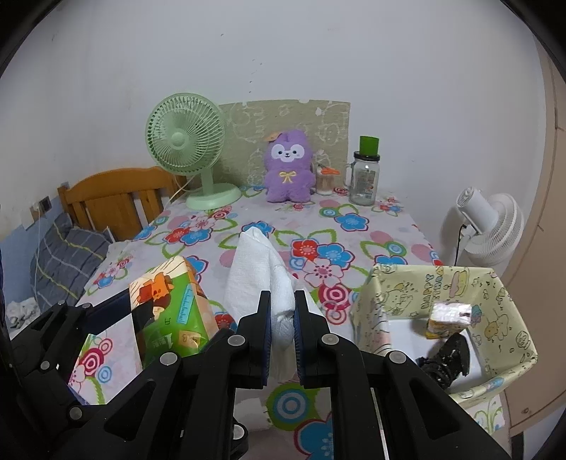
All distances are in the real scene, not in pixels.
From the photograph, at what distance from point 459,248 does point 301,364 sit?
821 millimetres

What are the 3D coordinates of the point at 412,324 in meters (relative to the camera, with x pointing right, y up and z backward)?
(0.178, -0.112, -0.243)

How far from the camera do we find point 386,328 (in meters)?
0.15

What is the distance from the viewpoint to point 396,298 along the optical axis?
0.23 meters

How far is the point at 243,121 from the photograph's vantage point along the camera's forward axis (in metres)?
0.61

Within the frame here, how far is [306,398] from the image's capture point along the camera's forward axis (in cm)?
19.1

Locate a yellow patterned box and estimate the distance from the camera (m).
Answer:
(442, 294), 0.218 m

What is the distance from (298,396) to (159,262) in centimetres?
35.8

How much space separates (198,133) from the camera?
43.4 cm

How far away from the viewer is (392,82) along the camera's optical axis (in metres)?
0.48

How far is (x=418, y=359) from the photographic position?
200mm

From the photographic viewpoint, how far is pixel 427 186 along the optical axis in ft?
2.12

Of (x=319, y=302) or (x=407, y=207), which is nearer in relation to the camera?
(x=319, y=302)

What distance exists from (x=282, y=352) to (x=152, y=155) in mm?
581

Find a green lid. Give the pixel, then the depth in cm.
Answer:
(369, 146), 49.0 cm

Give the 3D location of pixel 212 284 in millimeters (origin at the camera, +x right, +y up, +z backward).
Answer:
(-114, -69, -344)

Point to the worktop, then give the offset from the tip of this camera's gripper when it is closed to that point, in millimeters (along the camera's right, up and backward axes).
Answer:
(354,226), offset (166, 72, -351)

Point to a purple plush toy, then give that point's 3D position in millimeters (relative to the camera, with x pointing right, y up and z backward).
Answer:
[290,166], at (25, 205, -566)

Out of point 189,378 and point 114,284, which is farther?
point 114,284

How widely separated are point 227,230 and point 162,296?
0.37 meters

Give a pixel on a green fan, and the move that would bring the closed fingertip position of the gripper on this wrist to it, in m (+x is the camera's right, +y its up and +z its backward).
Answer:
[191,149], offset (-0.215, 0.259, -0.325)

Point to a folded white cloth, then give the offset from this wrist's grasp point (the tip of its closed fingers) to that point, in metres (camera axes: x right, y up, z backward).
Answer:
(260, 280), offset (-0.014, 0.013, -0.006)
